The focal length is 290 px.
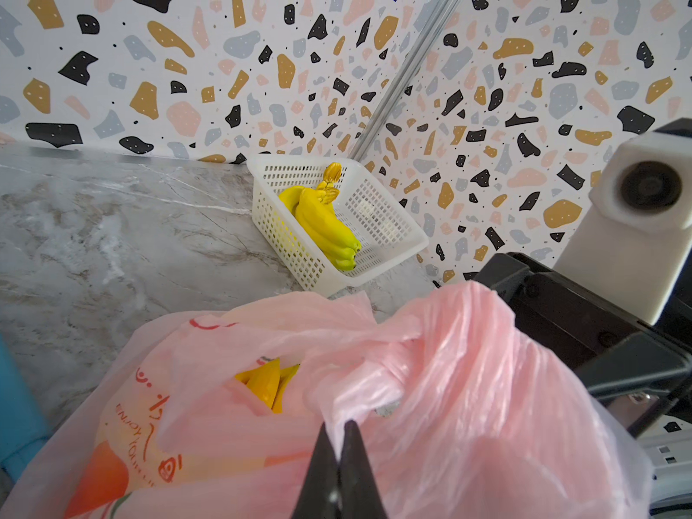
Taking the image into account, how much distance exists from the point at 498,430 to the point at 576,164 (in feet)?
2.38

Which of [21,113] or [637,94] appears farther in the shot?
[637,94]

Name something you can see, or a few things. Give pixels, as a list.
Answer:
- yellow banana (266, 382)

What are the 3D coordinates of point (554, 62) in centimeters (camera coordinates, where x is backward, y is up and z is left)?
(-61.3, 37.7, -42.6)

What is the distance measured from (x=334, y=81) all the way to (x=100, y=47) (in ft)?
1.38

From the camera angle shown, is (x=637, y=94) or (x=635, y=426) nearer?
(x=635, y=426)

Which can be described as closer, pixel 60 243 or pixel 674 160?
pixel 674 160

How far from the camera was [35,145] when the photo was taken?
1.277 ft

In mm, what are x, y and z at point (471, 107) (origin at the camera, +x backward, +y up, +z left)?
(-712, 339, -300)

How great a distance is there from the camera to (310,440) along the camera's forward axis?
9.8cm

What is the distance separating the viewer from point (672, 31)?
520 millimetres

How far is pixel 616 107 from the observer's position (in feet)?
1.88

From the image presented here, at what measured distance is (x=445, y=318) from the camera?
101 mm

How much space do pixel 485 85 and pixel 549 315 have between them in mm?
692

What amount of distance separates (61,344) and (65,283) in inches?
2.65

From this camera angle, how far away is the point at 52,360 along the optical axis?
0.26 metres

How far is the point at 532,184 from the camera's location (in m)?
0.67

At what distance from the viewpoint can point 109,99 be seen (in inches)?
16.59
